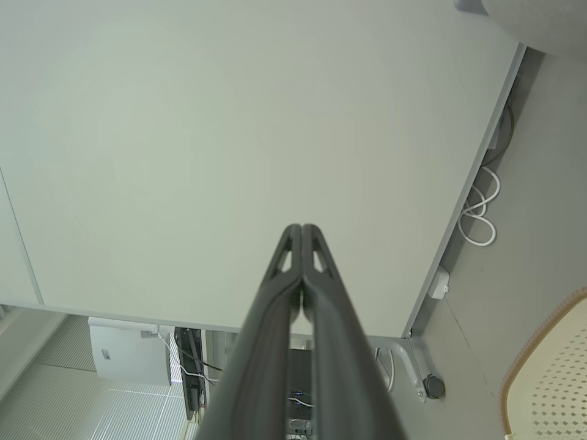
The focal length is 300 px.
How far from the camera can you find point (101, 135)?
694 millimetres

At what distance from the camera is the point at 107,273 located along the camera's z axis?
0.893 metres

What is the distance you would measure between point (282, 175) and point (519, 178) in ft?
1.805

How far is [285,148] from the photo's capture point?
69.9cm

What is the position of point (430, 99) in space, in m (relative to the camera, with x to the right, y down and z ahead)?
(0.300, -0.265, 0.636)

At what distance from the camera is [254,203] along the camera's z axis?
76.8cm

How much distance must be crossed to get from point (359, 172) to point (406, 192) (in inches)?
5.39

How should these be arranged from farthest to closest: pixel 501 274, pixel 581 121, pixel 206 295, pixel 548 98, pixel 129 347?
pixel 129 347, pixel 206 295, pixel 501 274, pixel 548 98, pixel 581 121

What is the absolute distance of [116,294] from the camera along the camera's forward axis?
0.931 m

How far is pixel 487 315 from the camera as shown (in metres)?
0.705

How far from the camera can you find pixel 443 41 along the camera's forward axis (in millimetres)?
581

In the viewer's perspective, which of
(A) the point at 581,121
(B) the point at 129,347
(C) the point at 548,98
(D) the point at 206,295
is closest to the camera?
(A) the point at 581,121

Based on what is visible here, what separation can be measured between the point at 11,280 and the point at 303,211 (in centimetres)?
93.2

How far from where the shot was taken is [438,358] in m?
0.899

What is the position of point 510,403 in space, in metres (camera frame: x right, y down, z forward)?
(0.332, 0.282, 0.429)

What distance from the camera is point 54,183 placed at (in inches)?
29.70

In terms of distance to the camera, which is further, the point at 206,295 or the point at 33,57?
the point at 206,295

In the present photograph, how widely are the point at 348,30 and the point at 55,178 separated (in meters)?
0.773

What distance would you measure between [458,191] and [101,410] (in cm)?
301.2

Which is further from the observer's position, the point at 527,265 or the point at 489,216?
the point at 489,216

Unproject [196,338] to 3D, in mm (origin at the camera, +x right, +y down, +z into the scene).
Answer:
(-386, 474, 1198)

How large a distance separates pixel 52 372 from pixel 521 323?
138.18 inches

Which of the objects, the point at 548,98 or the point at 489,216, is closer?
the point at 548,98
